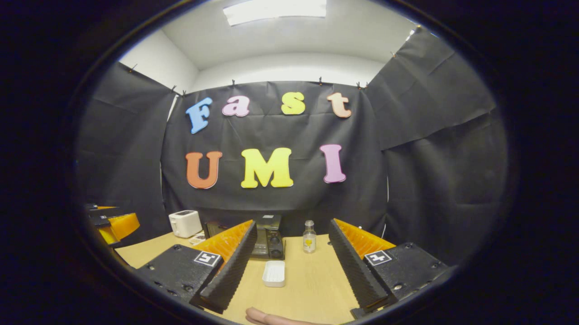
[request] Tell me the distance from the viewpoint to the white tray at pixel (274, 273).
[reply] 37 cm
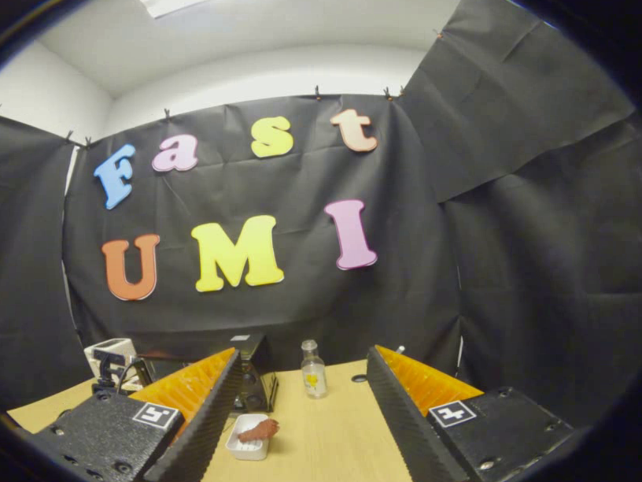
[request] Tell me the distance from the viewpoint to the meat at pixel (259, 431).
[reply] 34 cm
